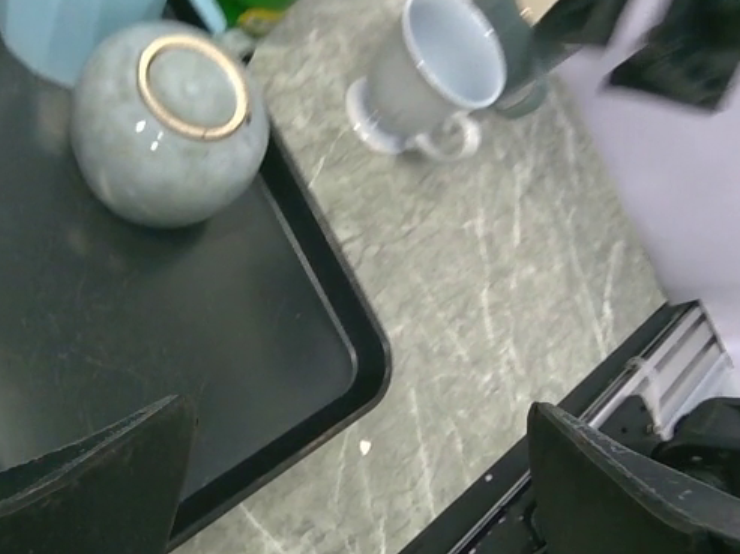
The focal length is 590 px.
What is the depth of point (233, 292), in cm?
36.4
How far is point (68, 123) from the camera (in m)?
0.329
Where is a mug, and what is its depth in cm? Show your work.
Pixel: (446, 66)
Edges: (390, 153), (481, 14)
Size in the image = sqrt((481 - 390)^2 + (153 - 14)^2) = 166 px
Physical size: about 11.7 cm
Distance = focal length * physical size / size in the image = 590 * 11.7 / 166 = 41.6 cm
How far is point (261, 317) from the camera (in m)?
0.372
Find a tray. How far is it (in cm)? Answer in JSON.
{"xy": [56, 316], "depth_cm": 30.6}
